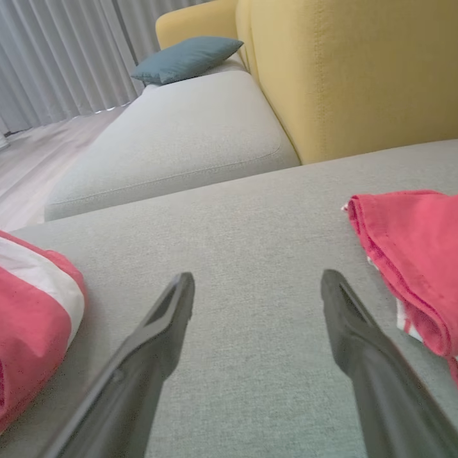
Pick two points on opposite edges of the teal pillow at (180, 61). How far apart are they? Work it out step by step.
Physical size ~ 52.1 cm
Edges: (140, 79), (233, 39)
Size in the image = sqrt((233 - 140)**2 + (79 - 39)**2) = 101 px
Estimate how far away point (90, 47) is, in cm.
310.3
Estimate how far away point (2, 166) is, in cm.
239.1
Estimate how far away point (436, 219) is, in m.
0.239
